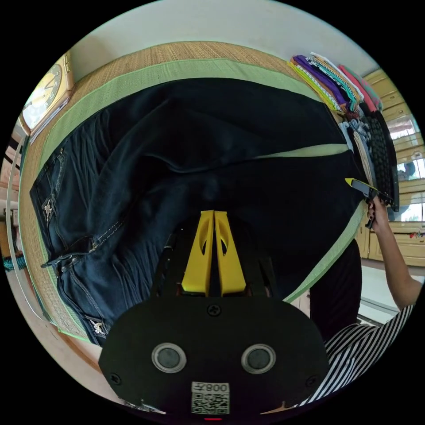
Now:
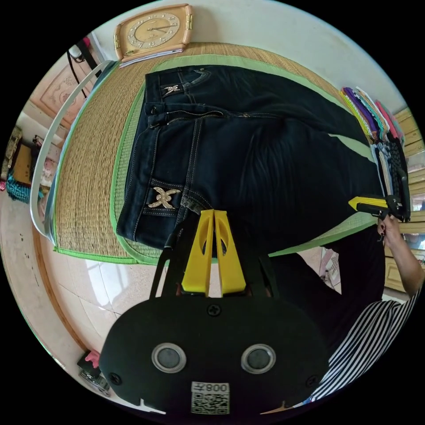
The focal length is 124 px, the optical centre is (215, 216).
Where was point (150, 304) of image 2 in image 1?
on the gripper
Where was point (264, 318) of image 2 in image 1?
on the gripper
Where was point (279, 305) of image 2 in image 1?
on the gripper
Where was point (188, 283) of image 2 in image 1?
on the gripper
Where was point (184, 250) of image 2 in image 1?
on the gripper
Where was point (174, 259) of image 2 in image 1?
on the gripper
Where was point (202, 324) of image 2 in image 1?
on the gripper
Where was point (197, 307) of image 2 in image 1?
on the gripper
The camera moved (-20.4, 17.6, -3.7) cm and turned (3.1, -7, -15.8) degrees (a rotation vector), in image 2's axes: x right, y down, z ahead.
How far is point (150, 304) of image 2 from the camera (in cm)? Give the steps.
In image 1: it moves with the camera, so can't triangulate
Depth by eye ≈ 4.6 cm
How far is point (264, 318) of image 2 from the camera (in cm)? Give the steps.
In image 1: it moves with the camera, so can't triangulate
Depth by eye ≈ 4.2 cm
